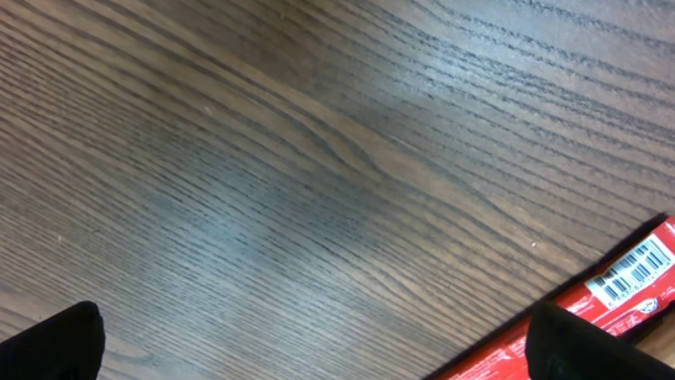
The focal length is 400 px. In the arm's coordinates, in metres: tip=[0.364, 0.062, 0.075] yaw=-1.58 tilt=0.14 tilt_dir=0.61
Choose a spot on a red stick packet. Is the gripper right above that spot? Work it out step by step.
Red stick packet: pixel (650, 278)
Where the gripper would land: (322, 196)
Error right in the picture ≈ 0.136 m
Error up in the picture ≈ -0.027 m
Picture right, in the arm's axes = (cos(yaw), sin(yaw)) = (cos(-1.58), sin(-1.58)) = (-0.009, -1.000)
Picture up, in the arm's axes = (-sin(yaw), cos(yaw)) = (1.000, -0.009)
Move = error right × picture right + error up × picture up = 0.136 × (-0.009, -1.000) + (-0.027) × (1.000, -0.009) = (-0.028, -0.136) m
New position = tip + move = (0.364, 0.062) + (-0.028, -0.136) = (0.336, -0.074) m
Length of the move = √((-0.028)² + (-0.136)²) = 0.139 m
Lined up (within 0.02 m)? 0.139 ≥ 0.02, so no
